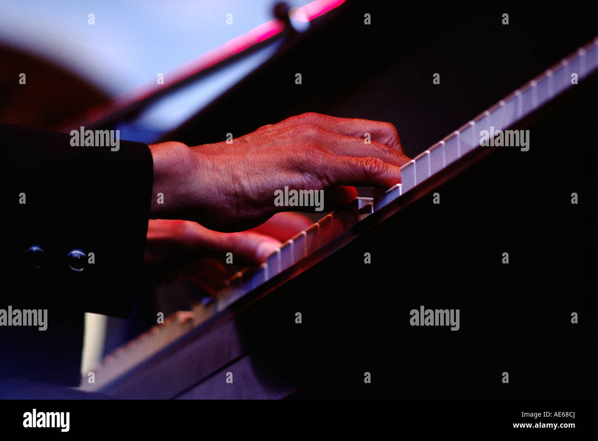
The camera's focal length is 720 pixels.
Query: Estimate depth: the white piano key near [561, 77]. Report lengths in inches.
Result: 17.7 in.
